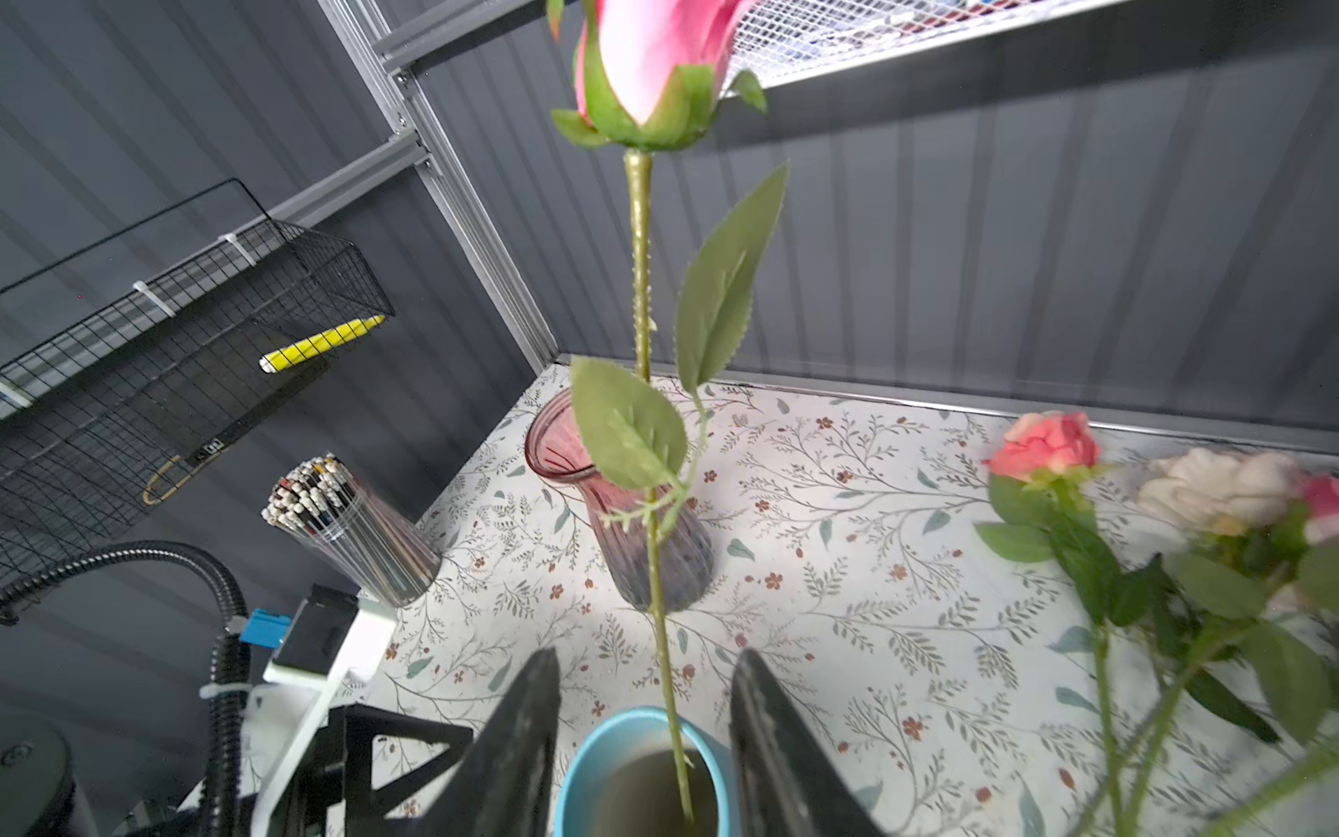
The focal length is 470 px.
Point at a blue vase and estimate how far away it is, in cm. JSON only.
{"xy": [630, 736], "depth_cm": 21.3}
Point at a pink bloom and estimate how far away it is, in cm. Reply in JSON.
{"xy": [1048, 440], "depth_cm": 40.0}
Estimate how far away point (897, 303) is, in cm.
49.9
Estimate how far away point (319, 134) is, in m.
0.59
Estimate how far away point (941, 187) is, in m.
0.41
